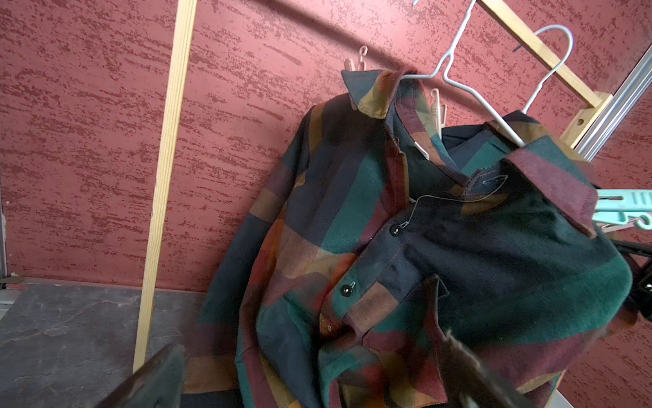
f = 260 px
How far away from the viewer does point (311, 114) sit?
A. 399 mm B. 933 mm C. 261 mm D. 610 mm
A.
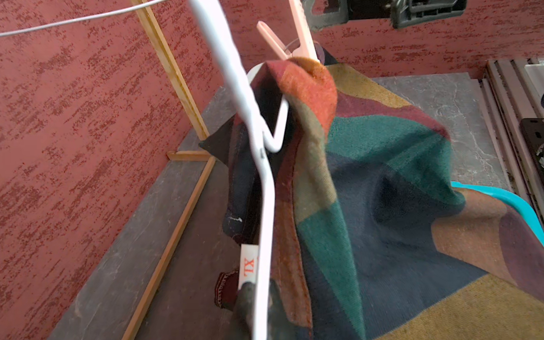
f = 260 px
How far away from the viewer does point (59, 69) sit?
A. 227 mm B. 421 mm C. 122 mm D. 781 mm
B.
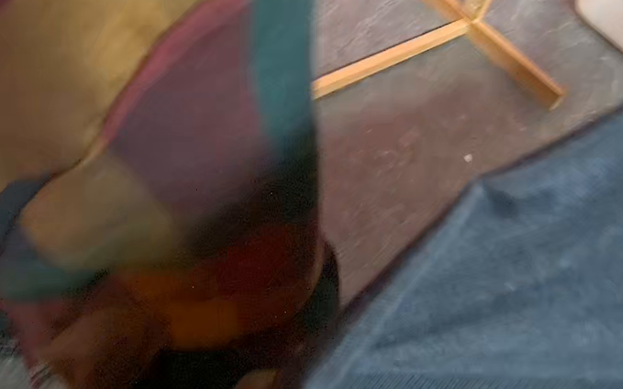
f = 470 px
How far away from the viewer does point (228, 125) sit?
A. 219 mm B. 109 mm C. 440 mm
B.
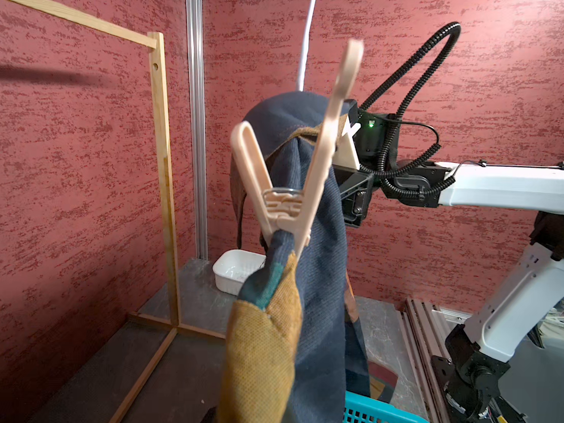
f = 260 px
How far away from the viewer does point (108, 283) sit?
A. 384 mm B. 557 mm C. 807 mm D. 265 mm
B.
